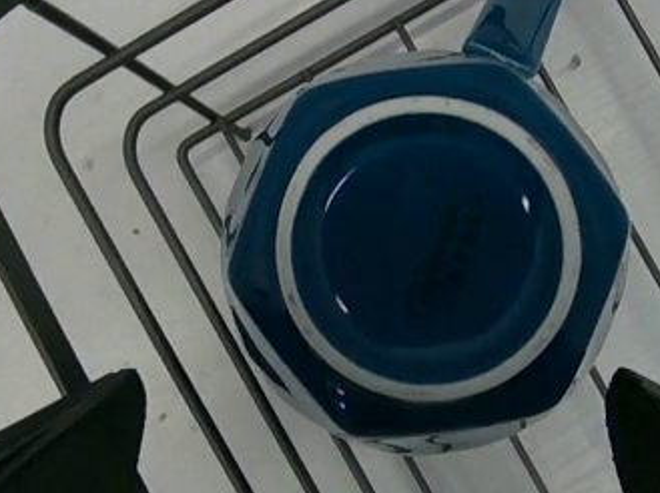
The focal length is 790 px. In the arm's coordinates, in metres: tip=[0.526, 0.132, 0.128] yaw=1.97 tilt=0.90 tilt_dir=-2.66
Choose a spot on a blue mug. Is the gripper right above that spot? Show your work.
Blue mug: pixel (422, 257)
Spot straight below the gripper: (369, 375)
Gap right in the picture ~ 0.011 m
Gap up in the picture ~ 0.021 m
Picture right, in the arm's axes = (cos(yaw), sin(yaw)) = (cos(1.97), sin(1.97)) = (-0.389, 0.921)
Picture up, in the arm's axes = (-sin(yaw), cos(yaw)) = (-0.921, -0.389)
Move = gap right * picture right + gap up * picture up = 0.011 * (-0.389, 0.921) + 0.021 * (-0.921, -0.389) = (-0.024, 0.002) m
Target = tip + move = (0.526, 0.132) + (-0.024, 0.002) = (0.502, 0.134) m
Length of the move = sqrt((-0.024)**2 + 0.002**2) = 0.024 m
Lined up (within 0.02 m)? 0.024 >= 0.02, so no
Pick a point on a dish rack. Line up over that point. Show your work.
Dish rack: pixel (1, 247)
Spot straight below the gripper: (369, 375)
Gap right in the picture ~ -0.071 m
Gap up in the picture ~ 0.024 m
Picture right, in the arm's axes = (cos(yaw), sin(yaw)) = (cos(1.97), sin(1.97)) = (-0.389, 0.921)
Picture up, in the arm's axes = (-sin(yaw), cos(yaw)) = (-0.921, -0.389)
Move = gap right * picture right + gap up * picture up = -0.071 * (-0.389, 0.921) + 0.024 * (-0.921, -0.389) = (0.006, -0.075) m
Target = tip + move = (0.526, 0.132) + (0.006, -0.075) = (0.532, 0.057) m
Length of the move = sqrt(0.006**2 + (-0.075)**2) = 0.075 m
Lined up before the move (within 0.02 m)? 0.075 >= 0.02, so no
